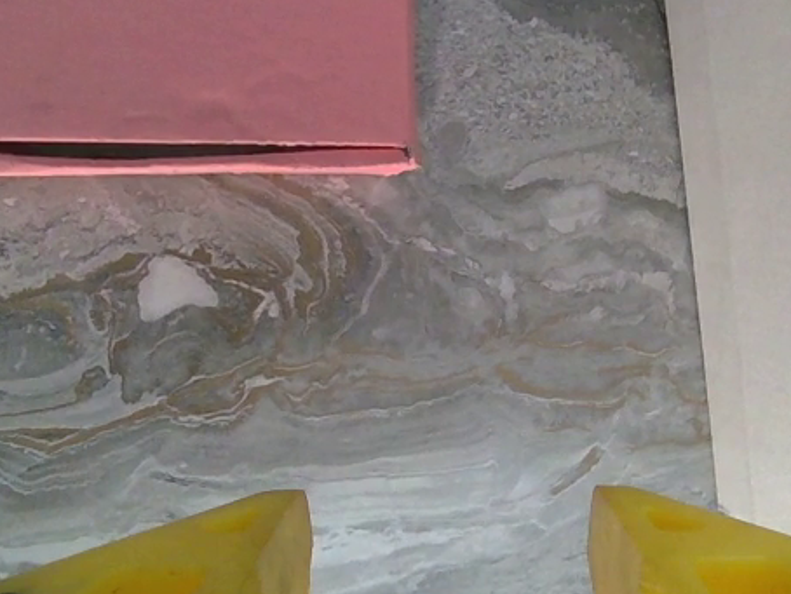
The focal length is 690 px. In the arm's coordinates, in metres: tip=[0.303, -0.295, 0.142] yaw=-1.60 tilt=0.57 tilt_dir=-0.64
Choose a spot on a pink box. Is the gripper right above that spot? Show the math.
Pink box: at (133, 7)
Spot straight below the gripper: (307, 388)
Offset right in the picture ≈ -0.046 m
Offset up in the picture ≈ 0.099 m
Picture right, in the arm's axes = (cos(yaw), sin(yaw)) = (cos(-1.60), sin(-1.60)) = (-0.029, -1.000)
Picture up, in the arm's axes = (-sin(yaw), cos(yaw)) = (1.000, -0.029)
Move = offset right * picture right + offset up * picture up = -0.046 * (-0.029, -1.000) + 0.099 * (1.000, -0.029) = (0.100, 0.043) m
Goal = tip + move = (0.303, -0.295) + (0.100, 0.043) = (0.403, -0.252) m
Length of the move = sqrt(0.100^2 + 0.043^2) = 0.109 m
Lined up (within 0.02 m)? 0.109 >= 0.02, so no
